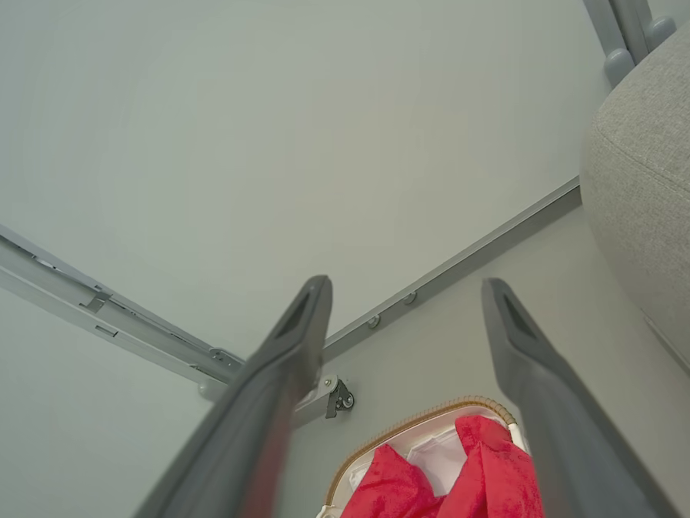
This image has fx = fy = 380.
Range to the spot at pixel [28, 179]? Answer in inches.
That's 25.8 in.

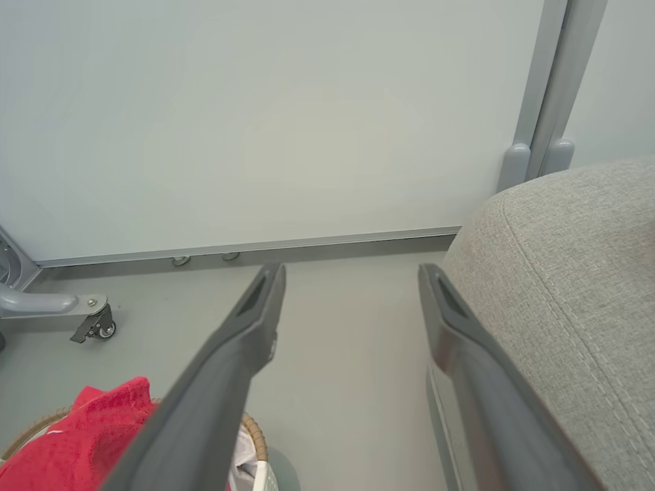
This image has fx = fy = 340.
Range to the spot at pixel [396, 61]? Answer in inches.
That's 17.1 in.

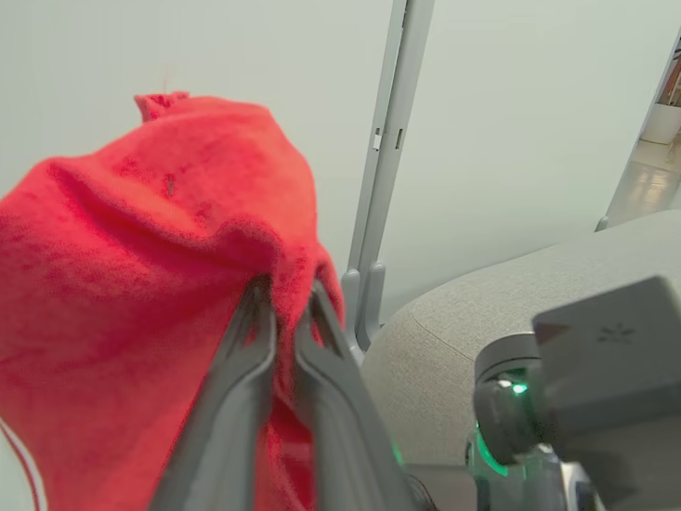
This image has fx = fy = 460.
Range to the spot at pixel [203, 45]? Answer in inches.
That's 20.5 in.

